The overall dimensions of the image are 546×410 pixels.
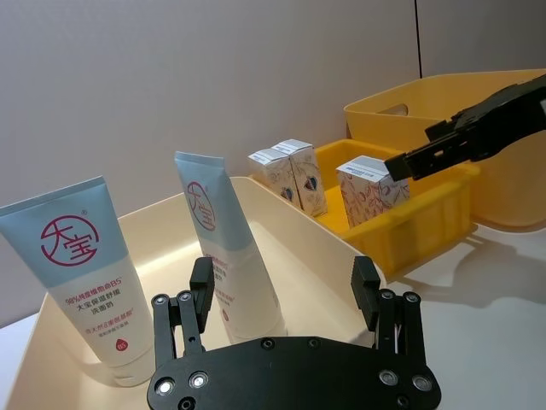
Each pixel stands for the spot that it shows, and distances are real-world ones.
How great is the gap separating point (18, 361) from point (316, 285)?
34.0 cm

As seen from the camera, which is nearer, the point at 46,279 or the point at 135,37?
the point at 46,279

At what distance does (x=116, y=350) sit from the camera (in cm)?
27.0

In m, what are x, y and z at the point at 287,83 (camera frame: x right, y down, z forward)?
(0.023, -0.178, 0.485)

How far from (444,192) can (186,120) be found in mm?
323

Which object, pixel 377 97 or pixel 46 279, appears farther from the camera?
pixel 377 97

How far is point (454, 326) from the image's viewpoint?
26.5cm

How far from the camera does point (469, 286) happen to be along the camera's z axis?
0.975ft

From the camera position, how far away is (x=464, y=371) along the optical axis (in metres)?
0.231

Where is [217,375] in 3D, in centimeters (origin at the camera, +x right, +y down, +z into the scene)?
(-1.8, 5.7, 11.2)

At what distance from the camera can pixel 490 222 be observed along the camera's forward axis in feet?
1.192

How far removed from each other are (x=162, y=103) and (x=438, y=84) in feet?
1.463

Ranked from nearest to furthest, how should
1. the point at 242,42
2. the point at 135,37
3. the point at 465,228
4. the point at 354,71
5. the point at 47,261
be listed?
the point at 47,261
the point at 465,228
the point at 135,37
the point at 242,42
the point at 354,71

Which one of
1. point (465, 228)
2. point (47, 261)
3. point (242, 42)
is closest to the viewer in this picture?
point (47, 261)

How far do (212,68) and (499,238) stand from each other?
1.284 feet

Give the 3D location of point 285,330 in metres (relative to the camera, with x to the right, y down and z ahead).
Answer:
(0.012, 0.108, 0.293)

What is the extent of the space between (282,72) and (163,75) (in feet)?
0.539

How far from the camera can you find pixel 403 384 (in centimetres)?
10.6

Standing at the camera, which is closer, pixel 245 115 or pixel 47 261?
pixel 47 261

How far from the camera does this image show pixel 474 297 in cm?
28.4

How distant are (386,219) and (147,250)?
1.076 ft

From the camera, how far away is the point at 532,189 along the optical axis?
1.021 ft

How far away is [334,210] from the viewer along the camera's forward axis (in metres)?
0.476
